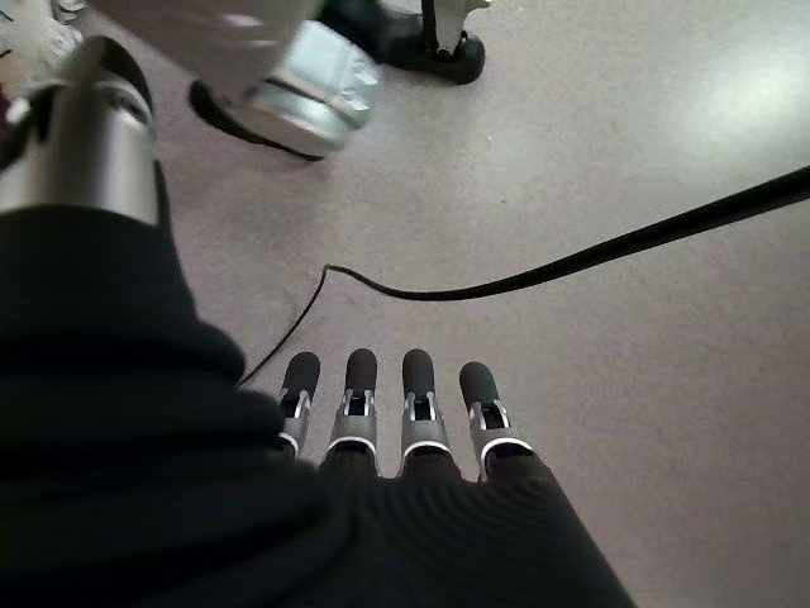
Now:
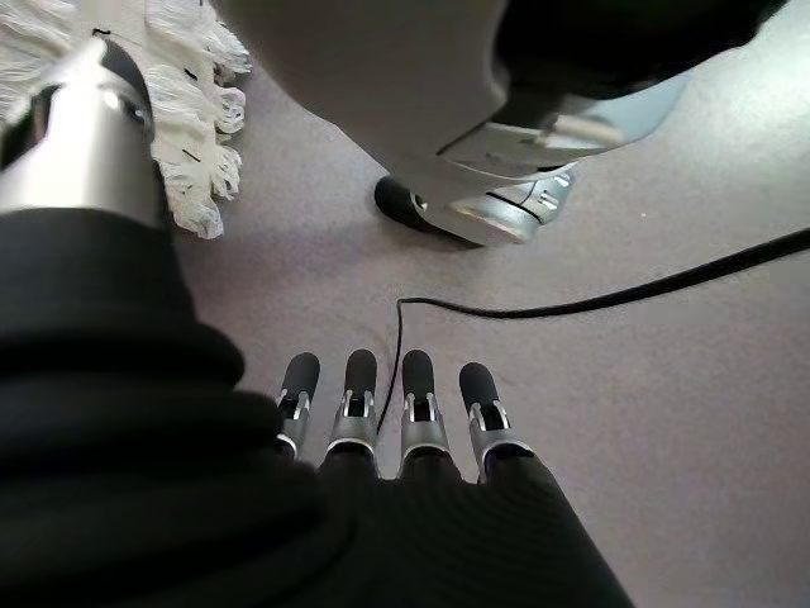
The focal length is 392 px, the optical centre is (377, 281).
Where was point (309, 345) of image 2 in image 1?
hidden
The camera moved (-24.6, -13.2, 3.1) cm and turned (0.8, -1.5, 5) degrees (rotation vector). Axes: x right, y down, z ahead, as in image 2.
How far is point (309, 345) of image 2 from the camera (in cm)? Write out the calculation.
Match in image 1: hidden, so can't triangulate
Estimated depth ≈ 68.4 cm
